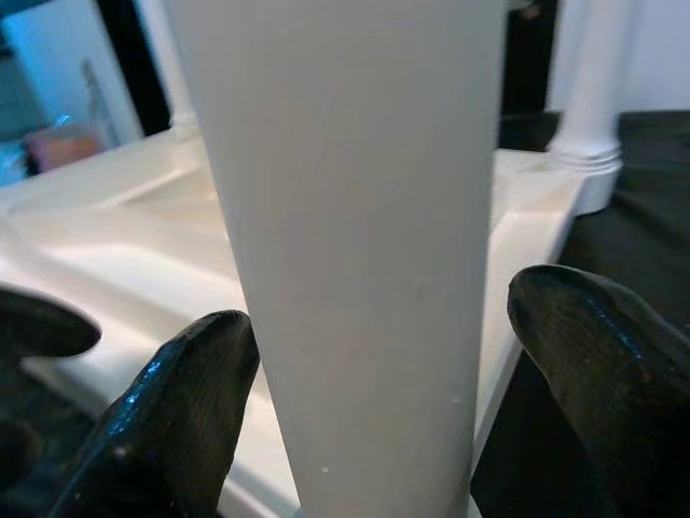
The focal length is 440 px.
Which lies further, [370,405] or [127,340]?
[127,340]

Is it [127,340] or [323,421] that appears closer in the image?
[323,421]

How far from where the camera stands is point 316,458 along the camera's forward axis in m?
0.09

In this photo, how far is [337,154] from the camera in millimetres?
56

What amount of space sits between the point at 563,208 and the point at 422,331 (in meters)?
0.32

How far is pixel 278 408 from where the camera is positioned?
8.7 cm

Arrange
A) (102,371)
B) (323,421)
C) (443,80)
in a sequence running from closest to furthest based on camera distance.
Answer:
(443,80), (323,421), (102,371)

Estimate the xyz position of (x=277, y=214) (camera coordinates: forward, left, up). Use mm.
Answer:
(62, 10, 6)

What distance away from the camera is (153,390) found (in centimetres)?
6.6

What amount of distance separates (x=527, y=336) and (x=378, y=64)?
0.07 m

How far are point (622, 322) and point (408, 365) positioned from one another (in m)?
0.03

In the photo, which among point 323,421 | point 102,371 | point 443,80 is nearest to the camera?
point 443,80

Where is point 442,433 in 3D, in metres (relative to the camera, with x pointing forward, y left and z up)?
(0.079, -0.017, -0.033)

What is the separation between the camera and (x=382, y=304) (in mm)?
65

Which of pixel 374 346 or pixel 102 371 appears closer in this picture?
pixel 374 346

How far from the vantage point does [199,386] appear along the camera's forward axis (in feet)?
0.24

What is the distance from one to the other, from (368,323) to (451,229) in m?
0.02

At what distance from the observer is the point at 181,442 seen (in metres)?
0.06

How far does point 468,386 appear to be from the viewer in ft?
0.27

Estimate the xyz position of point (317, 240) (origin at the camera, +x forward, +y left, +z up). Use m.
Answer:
(0.061, 0.004, 0.002)

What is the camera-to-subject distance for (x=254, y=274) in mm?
69

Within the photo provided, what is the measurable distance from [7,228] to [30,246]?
30 millimetres

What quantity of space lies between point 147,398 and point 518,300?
7.5cm
